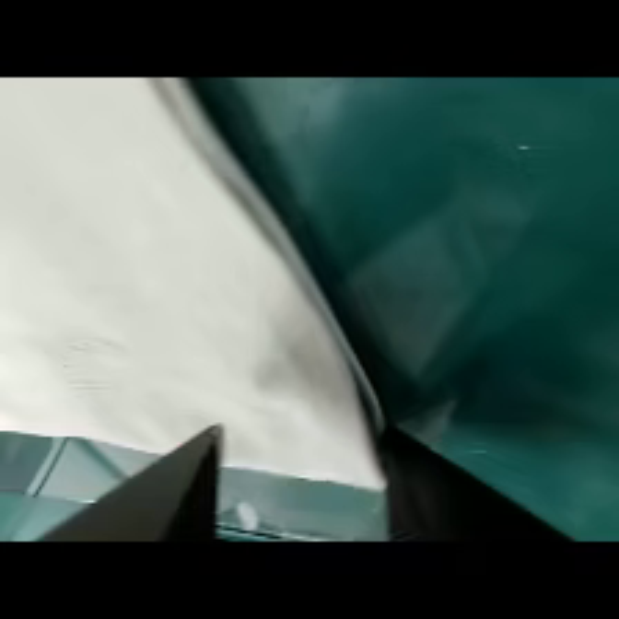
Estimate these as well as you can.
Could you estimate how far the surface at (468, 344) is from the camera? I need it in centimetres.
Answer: around 14.4 cm
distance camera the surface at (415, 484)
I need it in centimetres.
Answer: around 13.1 cm
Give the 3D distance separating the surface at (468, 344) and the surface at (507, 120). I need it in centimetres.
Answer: around 5.5 cm
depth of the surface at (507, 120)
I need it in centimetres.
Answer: around 10.3 cm
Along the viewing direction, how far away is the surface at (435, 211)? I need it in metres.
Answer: around 0.121 m
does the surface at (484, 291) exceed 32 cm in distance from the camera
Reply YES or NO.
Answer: NO
